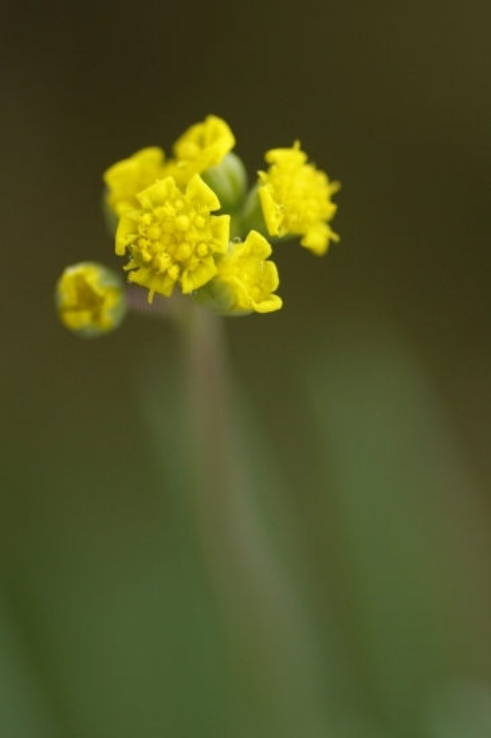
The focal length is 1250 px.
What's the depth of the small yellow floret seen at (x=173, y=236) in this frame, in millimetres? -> It's roughly 60 millimetres from the lens.
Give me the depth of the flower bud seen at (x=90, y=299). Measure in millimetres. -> The camera is 66 millimetres from the flower bud seen at (x=90, y=299).
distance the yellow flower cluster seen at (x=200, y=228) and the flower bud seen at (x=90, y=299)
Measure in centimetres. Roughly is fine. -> Looks like 1 centimetre.
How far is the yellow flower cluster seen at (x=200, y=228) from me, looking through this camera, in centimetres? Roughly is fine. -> The camera is 6 centimetres from the yellow flower cluster seen at (x=200, y=228).
